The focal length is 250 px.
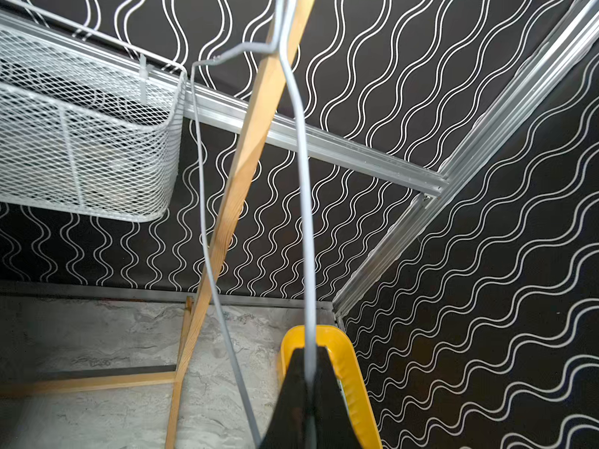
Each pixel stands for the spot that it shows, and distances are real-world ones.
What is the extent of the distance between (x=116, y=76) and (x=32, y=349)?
15.95 inches

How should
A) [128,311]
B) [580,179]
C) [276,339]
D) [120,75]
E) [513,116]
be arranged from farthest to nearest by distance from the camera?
[276,339] → [128,311] → [513,116] → [580,179] → [120,75]

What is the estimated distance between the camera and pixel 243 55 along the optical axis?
0.305 meters

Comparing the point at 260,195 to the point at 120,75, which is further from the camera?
the point at 260,195

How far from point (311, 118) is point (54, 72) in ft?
0.909

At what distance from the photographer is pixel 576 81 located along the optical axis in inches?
12.28

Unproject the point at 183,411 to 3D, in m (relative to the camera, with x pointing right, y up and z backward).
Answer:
(-0.185, -0.281, -0.421)

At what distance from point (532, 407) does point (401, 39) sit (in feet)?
1.522

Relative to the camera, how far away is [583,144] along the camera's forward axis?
0.967 feet

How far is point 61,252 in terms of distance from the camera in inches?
17.69

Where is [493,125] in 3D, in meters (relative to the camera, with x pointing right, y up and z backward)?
(0.310, 0.147, -0.380)

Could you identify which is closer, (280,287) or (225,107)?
(225,107)

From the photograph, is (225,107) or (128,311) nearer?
(225,107)

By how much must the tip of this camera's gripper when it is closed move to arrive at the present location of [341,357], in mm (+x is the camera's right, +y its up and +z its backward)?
(88, -223, -454)

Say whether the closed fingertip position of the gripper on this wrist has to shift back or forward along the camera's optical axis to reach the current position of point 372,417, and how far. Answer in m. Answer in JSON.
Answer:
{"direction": "back", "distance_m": 0.032}

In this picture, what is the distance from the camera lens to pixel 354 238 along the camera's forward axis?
1.844 ft

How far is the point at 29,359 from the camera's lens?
394 millimetres

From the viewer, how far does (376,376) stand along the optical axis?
1.841 ft

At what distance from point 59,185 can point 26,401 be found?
337 mm

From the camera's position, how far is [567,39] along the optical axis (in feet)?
1.005

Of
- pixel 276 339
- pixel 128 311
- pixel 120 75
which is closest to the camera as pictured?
pixel 120 75

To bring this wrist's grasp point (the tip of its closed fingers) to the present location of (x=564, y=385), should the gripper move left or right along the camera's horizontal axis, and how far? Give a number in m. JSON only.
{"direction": "right", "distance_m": 0.302}

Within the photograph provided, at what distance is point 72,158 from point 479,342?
53.1 cm

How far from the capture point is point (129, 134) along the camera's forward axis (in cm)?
20.3

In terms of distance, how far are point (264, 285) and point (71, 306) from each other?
0.343 meters

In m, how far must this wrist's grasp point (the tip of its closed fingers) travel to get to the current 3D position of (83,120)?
0.225

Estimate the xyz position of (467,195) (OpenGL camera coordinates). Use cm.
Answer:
(30.3, 4.9, -43.4)
